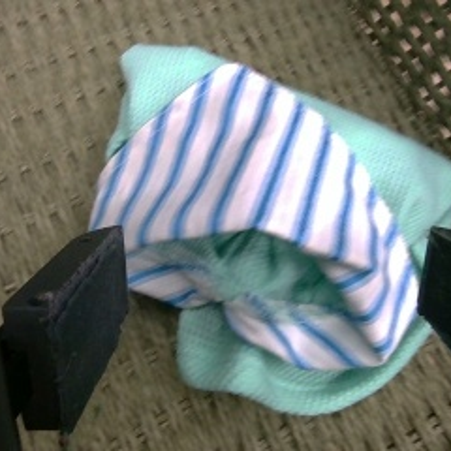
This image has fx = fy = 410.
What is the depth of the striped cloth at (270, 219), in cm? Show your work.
Actual span ≈ 8.4 cm
Opposite edges: (224, 312), (321, 117)
Span in the image = √((321 − 224)² + (312 − 117)²) = 218 px
Depth = focal length × actual span / span in the image = 410 × 8.4 / 218 = 15.8 cm
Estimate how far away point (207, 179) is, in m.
0.15
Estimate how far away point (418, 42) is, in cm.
19.2
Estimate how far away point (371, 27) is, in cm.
21.7
